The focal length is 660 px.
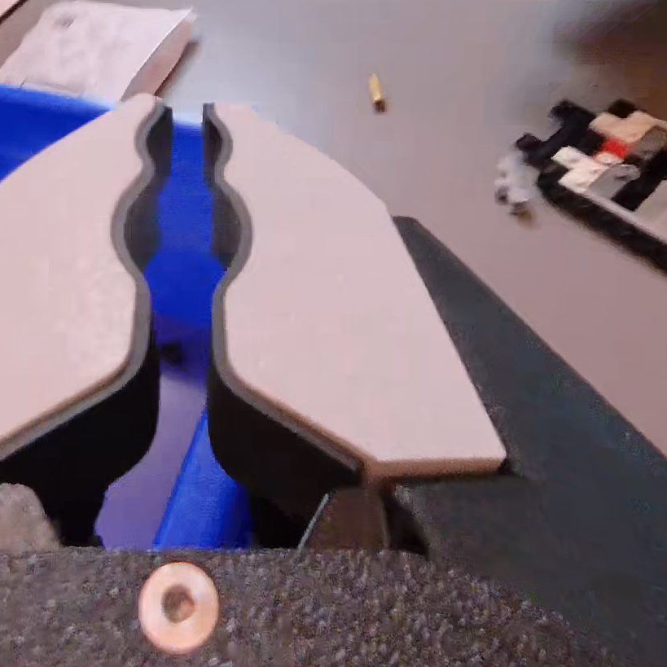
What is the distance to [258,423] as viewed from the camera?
0.073 metres

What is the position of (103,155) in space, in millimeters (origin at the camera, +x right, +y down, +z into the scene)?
(-37, -28, 97)

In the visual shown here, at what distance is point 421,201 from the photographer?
0.895ft

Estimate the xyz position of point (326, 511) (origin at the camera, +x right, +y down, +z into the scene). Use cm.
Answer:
(-0.2, 1.5, 6.6)

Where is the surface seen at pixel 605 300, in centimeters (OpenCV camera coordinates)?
(8.9, -1.7, 25.4)

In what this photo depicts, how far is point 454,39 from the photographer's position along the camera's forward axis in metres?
0.311

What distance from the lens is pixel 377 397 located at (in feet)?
0.250

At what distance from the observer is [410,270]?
0.090 meters

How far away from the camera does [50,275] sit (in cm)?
7.8

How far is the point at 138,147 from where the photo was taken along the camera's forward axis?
0.100 metres

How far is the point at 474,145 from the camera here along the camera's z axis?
28.4 centimetres

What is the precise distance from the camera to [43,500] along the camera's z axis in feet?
0.231
